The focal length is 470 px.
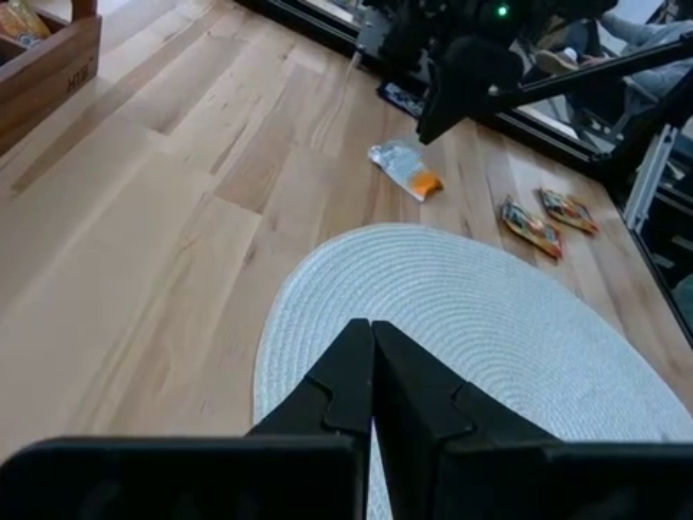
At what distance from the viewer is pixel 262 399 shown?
0.243 metres

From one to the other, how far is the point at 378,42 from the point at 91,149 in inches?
16.92

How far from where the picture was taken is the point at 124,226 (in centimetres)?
28.1

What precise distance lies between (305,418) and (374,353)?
0.027 metres

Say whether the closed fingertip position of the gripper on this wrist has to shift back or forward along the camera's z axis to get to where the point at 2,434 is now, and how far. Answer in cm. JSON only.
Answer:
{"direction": "forward", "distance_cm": 7.4}

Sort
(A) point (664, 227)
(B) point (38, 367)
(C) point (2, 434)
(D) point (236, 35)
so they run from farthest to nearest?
(A) point (664, 227) → (D) point (236, 35) → (B) point (38, 367) → (C) point (2, 434)

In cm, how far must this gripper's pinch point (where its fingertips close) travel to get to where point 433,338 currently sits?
22.7

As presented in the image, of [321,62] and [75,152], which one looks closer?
[75,152]

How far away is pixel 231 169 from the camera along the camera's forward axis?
363 mm

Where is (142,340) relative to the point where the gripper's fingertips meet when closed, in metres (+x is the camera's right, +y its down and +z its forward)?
(-0.113, 0.021, 0.128)

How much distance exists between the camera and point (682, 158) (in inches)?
100.14

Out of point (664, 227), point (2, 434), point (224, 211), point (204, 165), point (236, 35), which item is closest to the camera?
point (2, 434)

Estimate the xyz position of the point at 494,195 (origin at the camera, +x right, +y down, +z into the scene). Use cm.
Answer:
(16.5, -7.2, 52.6)

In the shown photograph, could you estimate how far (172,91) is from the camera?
1.317 ft

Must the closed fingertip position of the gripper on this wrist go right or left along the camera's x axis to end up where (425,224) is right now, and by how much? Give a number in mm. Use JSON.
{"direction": "right", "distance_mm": 63}

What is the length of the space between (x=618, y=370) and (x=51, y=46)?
0.490 meters

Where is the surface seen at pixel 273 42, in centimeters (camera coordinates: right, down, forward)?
(-8.8, -26.0, 55.8)

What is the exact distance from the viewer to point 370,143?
487 millimetres

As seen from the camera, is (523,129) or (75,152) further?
(523,129)

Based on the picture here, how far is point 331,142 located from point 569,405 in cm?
30.5

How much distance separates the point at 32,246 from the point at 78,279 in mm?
32

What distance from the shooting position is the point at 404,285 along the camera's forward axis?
354 millimetres

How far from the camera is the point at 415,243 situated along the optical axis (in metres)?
0.396

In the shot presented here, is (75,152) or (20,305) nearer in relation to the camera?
(20,305)

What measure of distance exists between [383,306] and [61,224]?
20.7 cm

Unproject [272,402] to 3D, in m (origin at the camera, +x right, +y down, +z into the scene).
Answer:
(-0.039, 0.075, 0.243)

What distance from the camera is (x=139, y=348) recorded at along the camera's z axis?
23.3 cm
